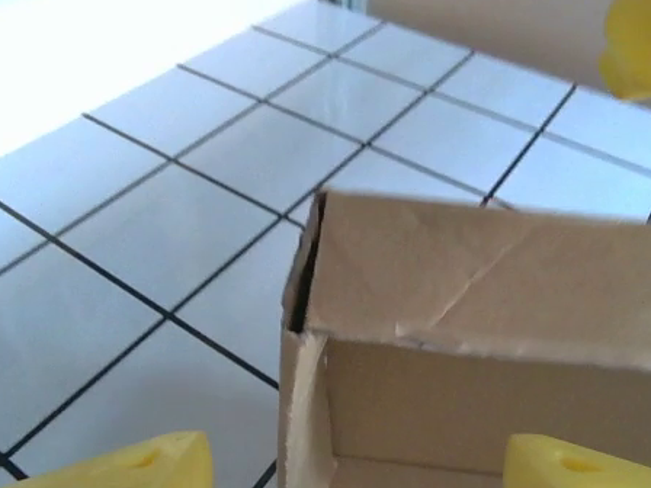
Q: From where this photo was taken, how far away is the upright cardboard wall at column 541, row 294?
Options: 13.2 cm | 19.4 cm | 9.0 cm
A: 13.2 cm
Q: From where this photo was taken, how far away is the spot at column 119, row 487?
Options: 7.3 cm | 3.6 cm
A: 7.3 cm
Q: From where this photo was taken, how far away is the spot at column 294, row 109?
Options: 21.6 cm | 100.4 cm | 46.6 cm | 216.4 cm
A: 46.6 cm
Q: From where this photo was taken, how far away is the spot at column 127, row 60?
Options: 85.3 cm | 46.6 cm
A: 46.6 cm
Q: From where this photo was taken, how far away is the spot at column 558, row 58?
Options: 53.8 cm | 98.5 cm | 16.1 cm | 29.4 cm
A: 53.8 cm
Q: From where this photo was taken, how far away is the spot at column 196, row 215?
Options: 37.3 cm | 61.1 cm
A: 37.3 cm
